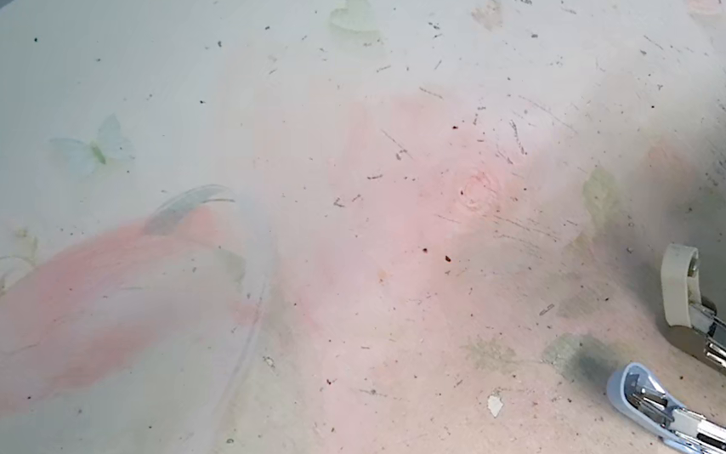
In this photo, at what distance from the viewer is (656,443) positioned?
12.36 inches

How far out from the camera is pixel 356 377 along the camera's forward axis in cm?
34.6

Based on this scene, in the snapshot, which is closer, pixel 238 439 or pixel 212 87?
pixel 238 439

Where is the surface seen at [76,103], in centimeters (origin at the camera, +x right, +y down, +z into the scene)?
(-17.1, -6.5, 44.1)

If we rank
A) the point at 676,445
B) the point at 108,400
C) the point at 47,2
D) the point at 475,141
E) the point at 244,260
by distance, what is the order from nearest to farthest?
1. the point at 676,445
2. the point at 108,400
3. the point at 244,260
4. the point at 475,141
5. the point at 47,2

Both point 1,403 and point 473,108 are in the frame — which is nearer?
point 1,403

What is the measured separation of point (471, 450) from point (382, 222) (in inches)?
5.96

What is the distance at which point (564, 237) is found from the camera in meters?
0.384

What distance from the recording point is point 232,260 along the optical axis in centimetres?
38.5

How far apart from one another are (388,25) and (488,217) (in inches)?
6.38

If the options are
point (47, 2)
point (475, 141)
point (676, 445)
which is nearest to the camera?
point (676, 445)

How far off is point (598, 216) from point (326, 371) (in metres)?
0.212

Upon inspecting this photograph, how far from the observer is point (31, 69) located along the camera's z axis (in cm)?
45.3

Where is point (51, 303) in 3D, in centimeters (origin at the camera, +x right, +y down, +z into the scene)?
(-17.0, 4.5, 37.7)

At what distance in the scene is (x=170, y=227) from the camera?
0.397m

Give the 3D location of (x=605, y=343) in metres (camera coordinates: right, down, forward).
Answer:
(0.158, 0.069, 0.347)

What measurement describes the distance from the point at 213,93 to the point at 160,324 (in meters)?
0.154

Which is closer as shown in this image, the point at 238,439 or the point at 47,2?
the point at 238,439

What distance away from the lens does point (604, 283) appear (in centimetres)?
36.7

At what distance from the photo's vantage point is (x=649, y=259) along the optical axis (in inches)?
14.74

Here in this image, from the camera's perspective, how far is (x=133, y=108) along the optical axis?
439 millimetres

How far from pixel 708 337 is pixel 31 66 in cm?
46.2
